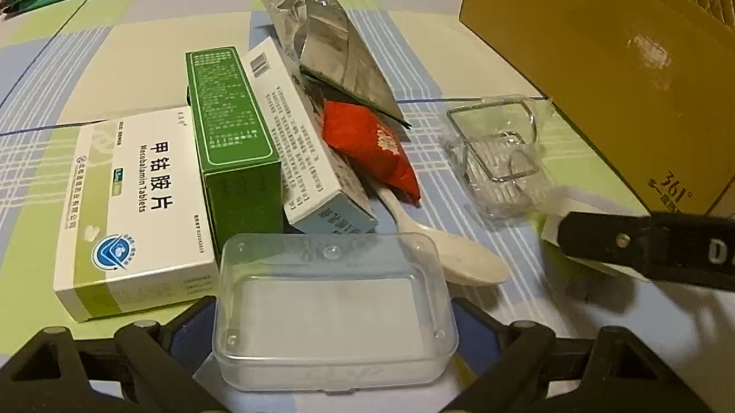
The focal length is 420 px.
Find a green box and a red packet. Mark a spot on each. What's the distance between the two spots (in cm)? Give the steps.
Green box: at (232, 136), depth ≈ 16.4 cm
Red packet: at (373, 146), depth ≈ 20.1 cm
Offset in the image plane ≈ 6.0 cm
Depth offset = 20.1 − 16.4 = 3.7 cm
Total distance = √(offset in the image plane² + depth offset²) = √(6.0² + 3.7²) = 7.0 cm
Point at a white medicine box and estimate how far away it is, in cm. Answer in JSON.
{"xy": [133, 207], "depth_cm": 17.2}
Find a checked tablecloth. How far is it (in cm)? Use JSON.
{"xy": [5, 158], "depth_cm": 21.9}
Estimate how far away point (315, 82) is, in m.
0.231
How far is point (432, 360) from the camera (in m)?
0.126
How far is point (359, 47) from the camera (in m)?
0.257
